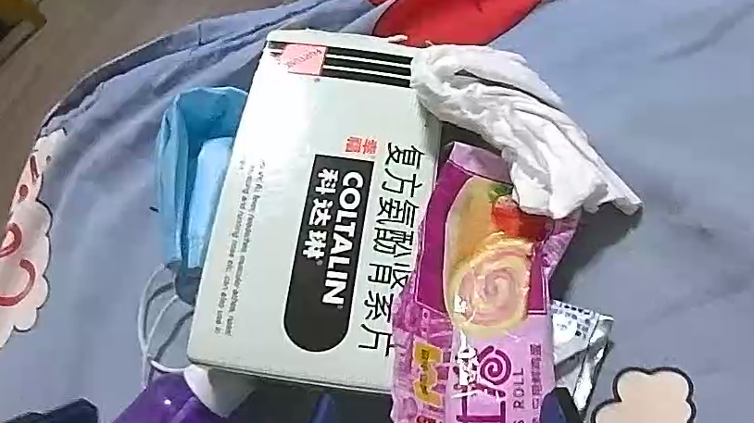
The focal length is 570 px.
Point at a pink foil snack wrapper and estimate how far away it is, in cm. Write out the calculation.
Pixel: (473, 329)
Opposite edges: (393, 330), (552, 348)
Size in the image = √((552 − 393)² + (348 − 330)²) = 160 px
Physical size ≈ 4.3 cm
Depth = focal length × physical size ÷ size in the image = 570 × 4.3 ÷ 160 = 15.3 cm
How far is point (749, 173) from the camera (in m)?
0.171
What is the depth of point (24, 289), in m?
0.251
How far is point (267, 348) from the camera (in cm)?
16.3
